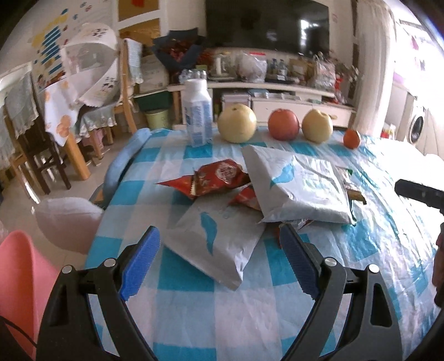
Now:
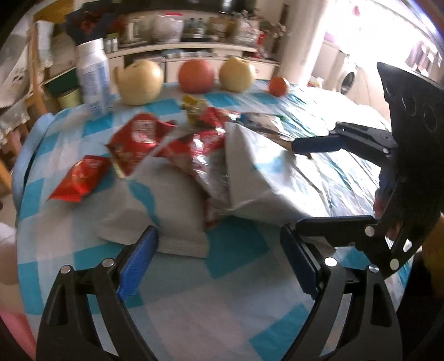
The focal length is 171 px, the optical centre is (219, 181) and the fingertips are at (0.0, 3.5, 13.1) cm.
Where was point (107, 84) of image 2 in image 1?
[210, 119]
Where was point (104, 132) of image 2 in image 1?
[205, 159]
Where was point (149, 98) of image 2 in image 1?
[243, 139]
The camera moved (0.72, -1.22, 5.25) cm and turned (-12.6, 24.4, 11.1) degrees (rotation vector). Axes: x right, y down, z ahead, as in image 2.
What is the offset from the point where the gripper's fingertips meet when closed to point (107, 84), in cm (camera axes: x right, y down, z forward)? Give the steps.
Same point in image 1: (210, 119)
Lens distortion: too large to triangulate
Depth by eye ≈ 19.1 cm
Right of the camera ≈ -17.6 cm
Down from the camera ≈ -15.3 cm
From the fingertips = (right, down, depth) - fingertips = (-17.6, -15.3, 19.1) - (0.0, 3.5, 13.1) = (-17.6, -18.8, 6.0) cm
If I closed now, would that point be between the fingertips? no
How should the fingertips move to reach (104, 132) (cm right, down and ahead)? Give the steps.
Same point in image 1: (205, 159)
Lens distortion: too large to triangulate
Depth by eye ≈ 19.7 cm
Right of the camera ≈ -16.5 cm
Down from the camera ≈ -7.1 cm
From the fingertips = (right, down, depth) - fingertips = (-16.5, -7.1, 19.7) - (0.0, 3.5, 13.1) = (-16.5, -10.6, 6.6) cm
If I closed now, would that point be between the fingertips? no
